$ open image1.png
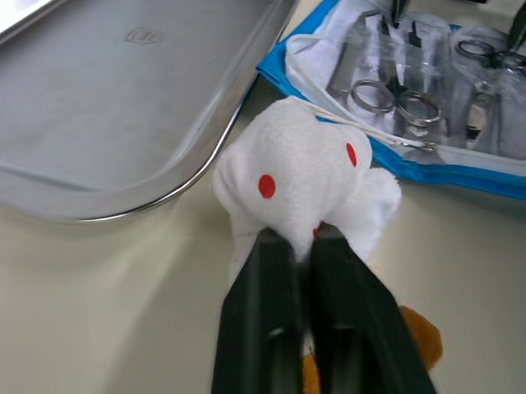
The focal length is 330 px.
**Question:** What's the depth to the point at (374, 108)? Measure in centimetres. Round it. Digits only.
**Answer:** 16

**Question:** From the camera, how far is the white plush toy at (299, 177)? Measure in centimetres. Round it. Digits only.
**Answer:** 8

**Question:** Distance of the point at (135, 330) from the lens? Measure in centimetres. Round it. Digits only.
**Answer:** 11

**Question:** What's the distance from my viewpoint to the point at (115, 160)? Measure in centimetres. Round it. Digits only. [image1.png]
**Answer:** 16

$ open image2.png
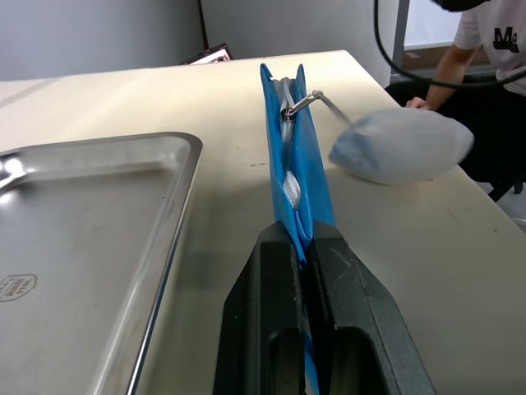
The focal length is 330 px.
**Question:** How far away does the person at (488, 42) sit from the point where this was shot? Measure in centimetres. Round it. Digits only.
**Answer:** 83

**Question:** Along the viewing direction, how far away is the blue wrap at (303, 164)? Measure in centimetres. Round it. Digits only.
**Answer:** 11

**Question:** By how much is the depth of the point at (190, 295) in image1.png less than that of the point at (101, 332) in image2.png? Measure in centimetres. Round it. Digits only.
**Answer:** 4

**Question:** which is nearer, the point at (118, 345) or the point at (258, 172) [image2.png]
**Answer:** point at (118, 345)

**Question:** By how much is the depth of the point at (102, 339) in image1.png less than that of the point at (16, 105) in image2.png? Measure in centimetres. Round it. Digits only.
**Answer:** 46

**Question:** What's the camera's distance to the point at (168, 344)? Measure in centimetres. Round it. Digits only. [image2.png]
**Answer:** 15

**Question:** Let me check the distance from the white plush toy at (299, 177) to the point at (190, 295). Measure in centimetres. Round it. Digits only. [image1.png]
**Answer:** 7

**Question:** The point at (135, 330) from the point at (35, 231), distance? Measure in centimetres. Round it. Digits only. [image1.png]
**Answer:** 6

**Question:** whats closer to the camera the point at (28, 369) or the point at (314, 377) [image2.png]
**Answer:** point at (314, 377)

